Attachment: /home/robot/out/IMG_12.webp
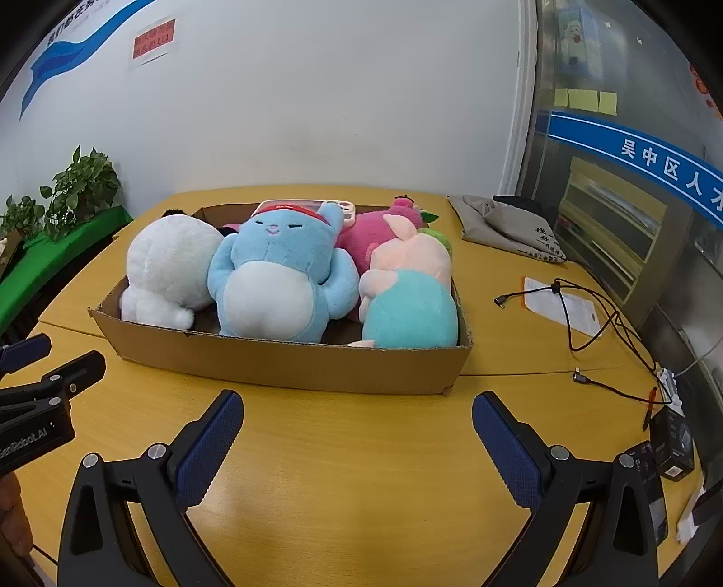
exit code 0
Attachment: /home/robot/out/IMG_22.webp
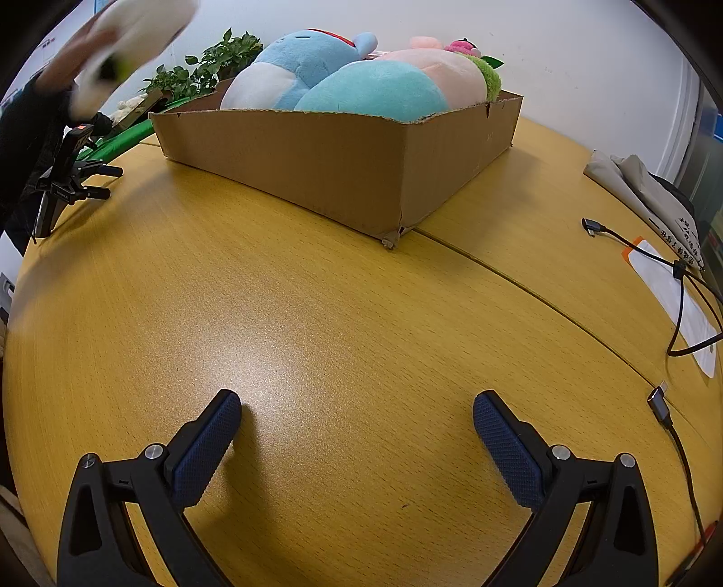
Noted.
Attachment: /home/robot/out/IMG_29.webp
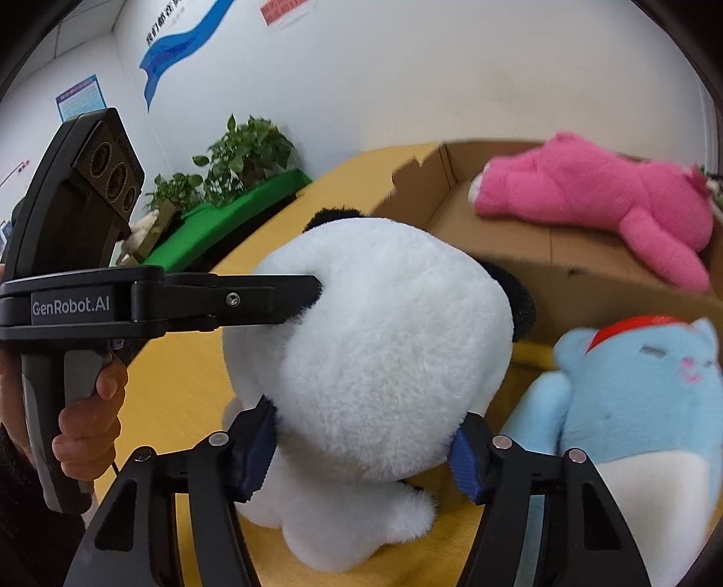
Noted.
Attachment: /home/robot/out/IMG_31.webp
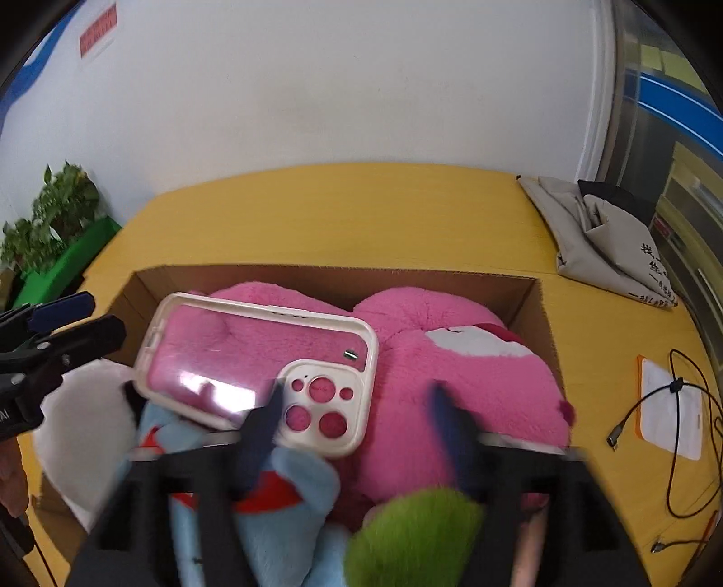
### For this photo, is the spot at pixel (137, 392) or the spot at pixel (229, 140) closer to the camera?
The spot at pixel (137, 392).

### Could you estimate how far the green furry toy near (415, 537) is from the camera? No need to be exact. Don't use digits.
Seven centimetres.

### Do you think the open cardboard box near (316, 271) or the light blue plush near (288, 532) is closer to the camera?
The light blue plush.

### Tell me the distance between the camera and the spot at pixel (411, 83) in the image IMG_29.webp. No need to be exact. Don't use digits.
Sixty-four centimetres.

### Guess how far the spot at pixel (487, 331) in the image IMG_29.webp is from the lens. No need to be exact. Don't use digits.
Ten centimetres.

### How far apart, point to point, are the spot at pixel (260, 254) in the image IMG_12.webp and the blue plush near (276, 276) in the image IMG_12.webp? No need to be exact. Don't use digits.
Three centimetres.

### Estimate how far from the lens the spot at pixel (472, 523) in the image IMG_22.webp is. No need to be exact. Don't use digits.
Eight centimetres.

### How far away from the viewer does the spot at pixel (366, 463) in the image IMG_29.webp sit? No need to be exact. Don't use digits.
Nine centimetres.

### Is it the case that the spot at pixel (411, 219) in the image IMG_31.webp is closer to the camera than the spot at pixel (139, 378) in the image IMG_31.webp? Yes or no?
No.

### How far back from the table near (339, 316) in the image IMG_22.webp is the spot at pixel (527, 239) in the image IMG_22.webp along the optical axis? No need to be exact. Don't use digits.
Four centimetres.

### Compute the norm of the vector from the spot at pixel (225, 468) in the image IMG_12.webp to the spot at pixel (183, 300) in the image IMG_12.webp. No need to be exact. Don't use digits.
Twenty centimetres.

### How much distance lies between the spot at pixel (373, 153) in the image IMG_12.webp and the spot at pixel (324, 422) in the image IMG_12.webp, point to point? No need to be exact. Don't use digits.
Eighty-six centimetres.

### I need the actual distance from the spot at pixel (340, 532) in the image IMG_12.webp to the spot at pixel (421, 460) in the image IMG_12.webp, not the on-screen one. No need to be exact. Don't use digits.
Ten centimetres.

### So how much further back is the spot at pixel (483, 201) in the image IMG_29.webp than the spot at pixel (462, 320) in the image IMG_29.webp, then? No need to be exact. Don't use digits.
Twenty-one centimetres.

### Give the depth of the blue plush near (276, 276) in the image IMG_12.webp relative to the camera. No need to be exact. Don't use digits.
Twenty-six centimetres.

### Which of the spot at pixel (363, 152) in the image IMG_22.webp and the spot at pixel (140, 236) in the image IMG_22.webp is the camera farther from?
The spot at pixel (140, 236) in the image IMG_22.webp.

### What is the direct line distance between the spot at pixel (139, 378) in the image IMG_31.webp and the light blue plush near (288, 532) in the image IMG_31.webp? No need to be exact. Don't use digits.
Thirteen centimetres.

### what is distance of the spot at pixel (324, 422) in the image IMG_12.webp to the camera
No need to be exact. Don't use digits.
Twenty-six centimetres.

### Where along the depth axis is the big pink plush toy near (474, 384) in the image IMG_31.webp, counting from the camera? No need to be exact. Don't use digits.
Twelve centimetres.

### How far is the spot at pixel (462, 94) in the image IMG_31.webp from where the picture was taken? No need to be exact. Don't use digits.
Forty-four centimetres.

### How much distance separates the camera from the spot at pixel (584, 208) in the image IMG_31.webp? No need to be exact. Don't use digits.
Thirty-five centimetres.

